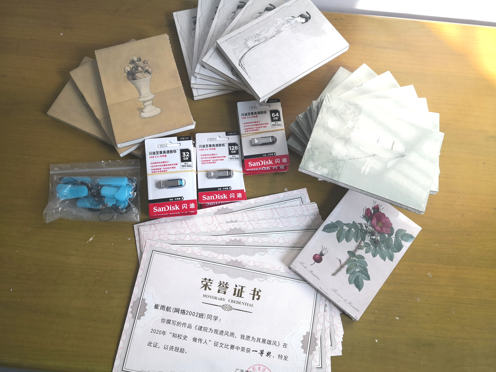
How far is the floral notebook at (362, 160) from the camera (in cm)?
58.2
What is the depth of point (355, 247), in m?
0.628
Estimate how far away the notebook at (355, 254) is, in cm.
63.5
